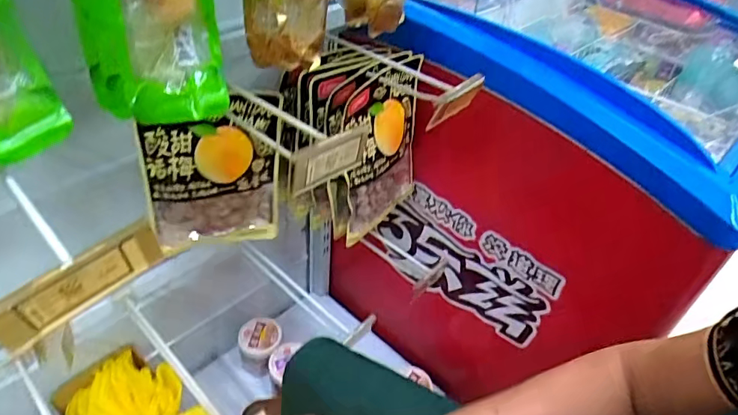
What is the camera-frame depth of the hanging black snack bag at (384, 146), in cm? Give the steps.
Edge pixels: (390, 67), (346, 246)
True size across the view ≈ 26.3 cm
Size in pixels = √((390 - 346)² + (246 - 67)²) = 184 px
Focal length ≈ 490 px
Depth = focal length · true size / size in pixels = 490 · 26.3 / 184 = 70.0 cm
